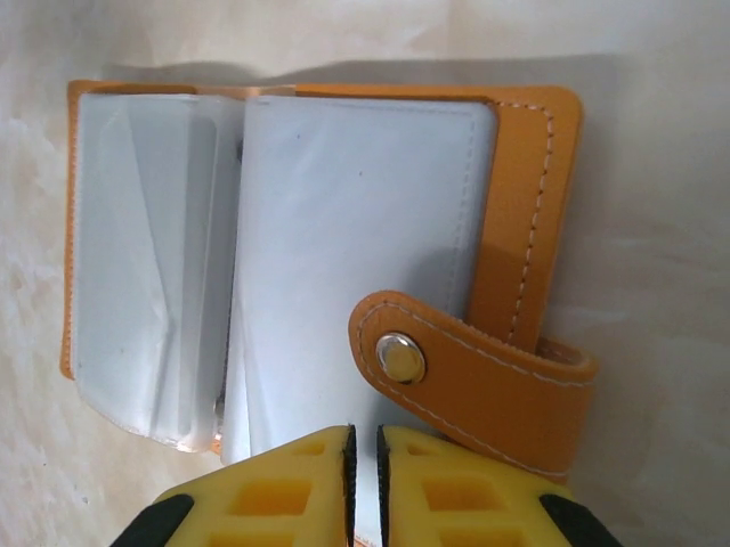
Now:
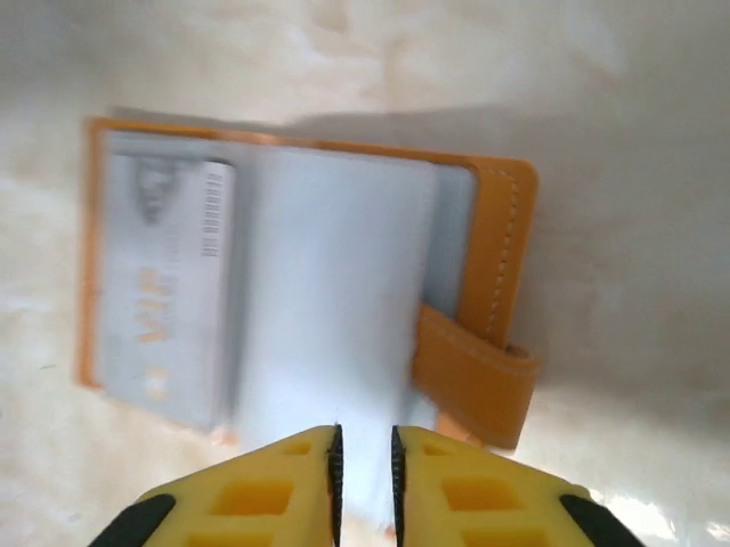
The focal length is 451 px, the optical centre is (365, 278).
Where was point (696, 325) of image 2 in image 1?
out of view
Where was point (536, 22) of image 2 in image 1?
out of view
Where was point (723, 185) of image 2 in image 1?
out of view
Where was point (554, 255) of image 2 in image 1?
[680, 299]
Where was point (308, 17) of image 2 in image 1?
out of view
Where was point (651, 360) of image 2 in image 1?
out of view
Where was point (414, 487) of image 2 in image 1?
on the gripper
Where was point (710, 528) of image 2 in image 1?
out of view
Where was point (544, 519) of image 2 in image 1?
on the gripper
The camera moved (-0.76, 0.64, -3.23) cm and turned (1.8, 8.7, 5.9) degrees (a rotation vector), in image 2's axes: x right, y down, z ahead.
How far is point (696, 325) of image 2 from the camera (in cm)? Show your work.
In image 1: out of view, so can't triangulate
Depth ≈ 9.7 cm
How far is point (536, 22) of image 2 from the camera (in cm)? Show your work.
In image 1: out of view, so can't triangulate
Depth ≈ 10.3 cm
